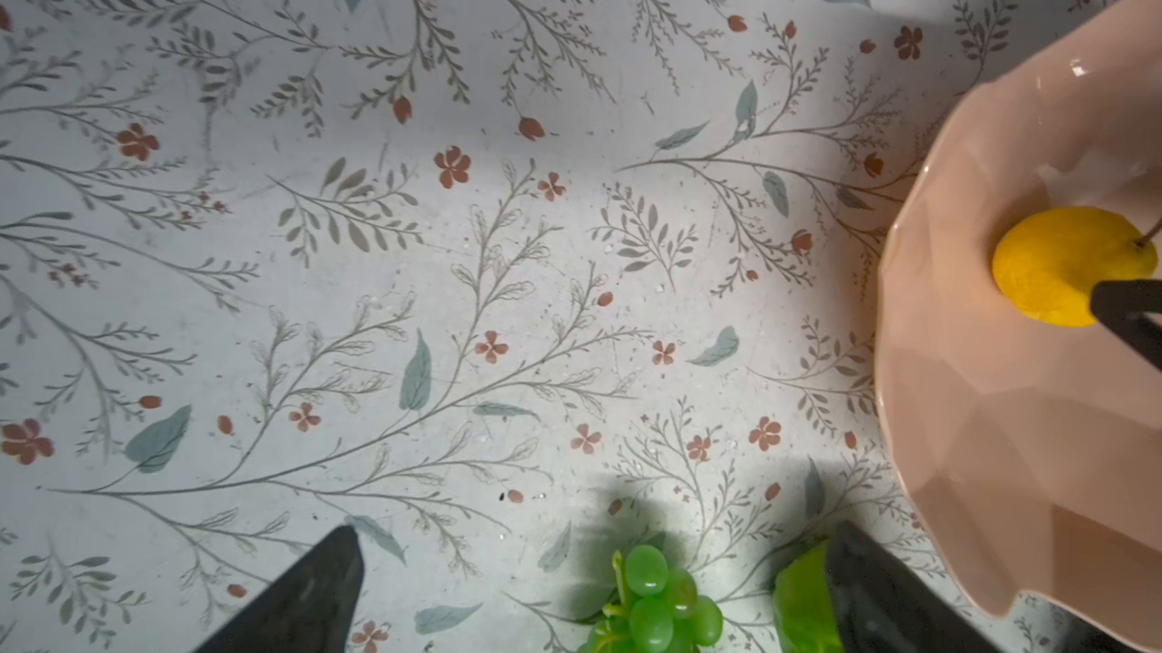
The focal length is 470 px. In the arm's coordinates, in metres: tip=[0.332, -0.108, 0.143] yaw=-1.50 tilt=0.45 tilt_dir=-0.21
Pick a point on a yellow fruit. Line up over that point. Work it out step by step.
Yellow fruit: at (1070, 249)
Going straight down, the gripper lands at: (548, 386)
Offset right in the picture ≈ 0.238 m
Offset up in the picture ≈ 0.061 m
Picture right, in the arm's axes = (cos(yaw), sin(yaw)) = (cos(-1.50), sin(-1.50)) = (0.071, -0.997)
Picture up, in the arm's axes = (-sin(yaw), cos(yaw)) = (0.997, 0.071)
Move = offset right × picture right + offset up × picture up = 0.238 × (0.071, -0.997) + 0.061 × (0.997, 0.071) = (0.078, -0.233) m
Goal = tip + move = (0.332, -0.108) + (0.078, -0.233) = (0.410, -0.341) m
Distance to move = √(0.078² + (-0.233)²) = 0.246 m
Already lined up (within 0.02 m)? 0.246 ≥ 0.02, so no
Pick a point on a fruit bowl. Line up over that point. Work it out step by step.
Fruit bowl: at (1074, 480)
Going straight down, the gripper lands at: (548, 386)
Offset right in the picture ≈ 0.265 m
Offset up in the picture ≈ -0.048 m
Picture right, in the arm's axes = (cos(yaw), sin(yaw)) = (cos(-1.50), sin(-1.50)) = (0.071, -0.997)
Picture up, in the arm's axes = (-sin(yaw), cos(yaw)) = (0.997, 0.071)
Move = offset right × picture right + offset up × picture up = 0.265 × (0.071, -0.997) + (-0.048) × (0.997, 0.071) = (-0.029, -0.268) m
Goal = tip + move = (0.332, -0.108) + (-0.029, -0.268) = (0.303, -0.376) m
Distance to move = √((-0.029)² + (-0.268)²) = 0.270 m
Already lined up (within 0.02 m)? 0.270 ≥ 0.02, so no
